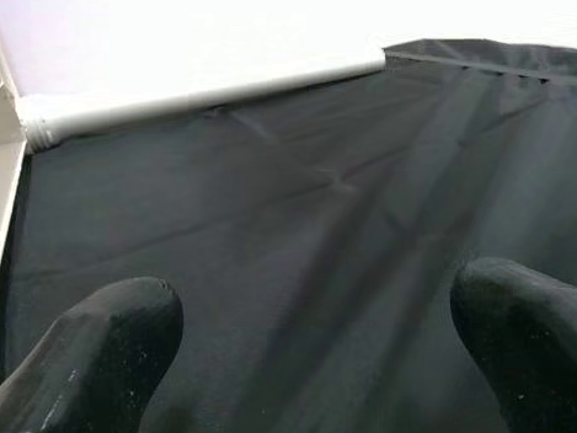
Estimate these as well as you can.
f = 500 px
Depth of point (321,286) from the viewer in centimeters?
25.8 cm
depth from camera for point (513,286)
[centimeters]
8.4 cm
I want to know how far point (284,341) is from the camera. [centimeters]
22.1 cm
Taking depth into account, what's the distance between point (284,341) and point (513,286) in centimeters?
14.9 cm
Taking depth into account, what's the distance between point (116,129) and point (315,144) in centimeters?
20.6 cm
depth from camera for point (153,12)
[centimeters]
64.7 cm
